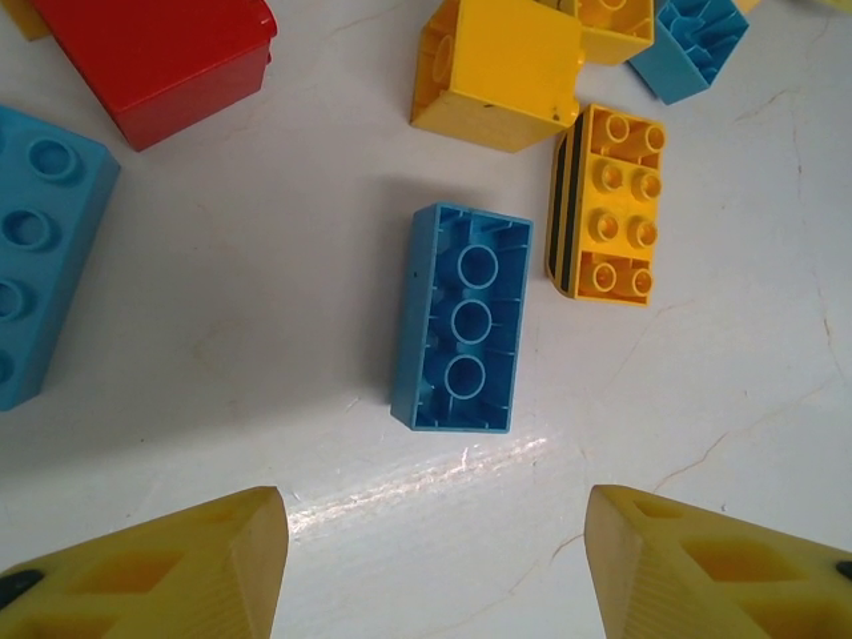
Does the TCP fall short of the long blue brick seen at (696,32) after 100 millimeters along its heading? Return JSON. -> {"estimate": true}
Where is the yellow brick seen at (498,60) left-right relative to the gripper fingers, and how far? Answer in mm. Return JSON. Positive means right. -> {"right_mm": 17}
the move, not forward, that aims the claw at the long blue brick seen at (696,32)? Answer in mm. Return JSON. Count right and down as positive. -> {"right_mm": 97, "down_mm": -84}
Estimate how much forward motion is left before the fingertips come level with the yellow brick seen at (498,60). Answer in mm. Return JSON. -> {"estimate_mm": 88}
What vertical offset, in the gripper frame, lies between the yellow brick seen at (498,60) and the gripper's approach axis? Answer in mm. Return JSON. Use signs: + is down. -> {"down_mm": -74}
